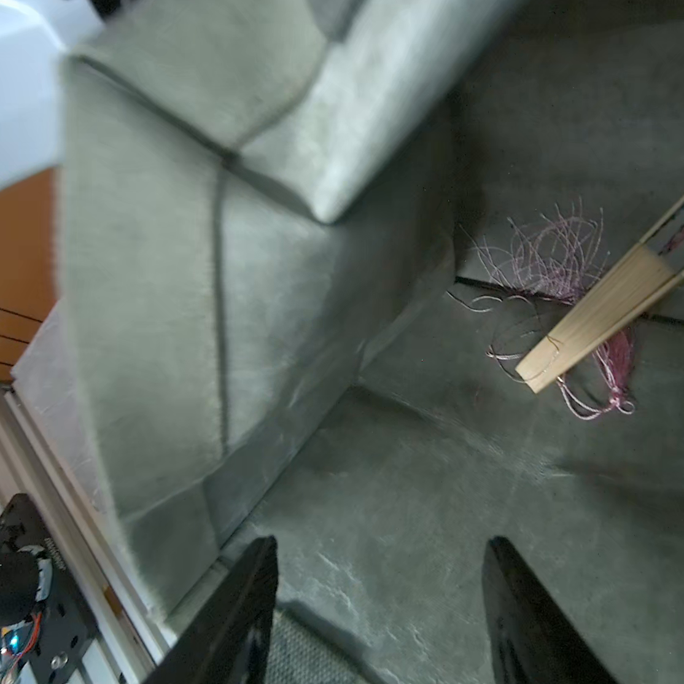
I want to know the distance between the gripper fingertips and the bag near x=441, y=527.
around 12.6 centimeters
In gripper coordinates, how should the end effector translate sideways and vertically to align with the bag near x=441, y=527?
right by 2.9 centimeters / down by 9.0 centimeters
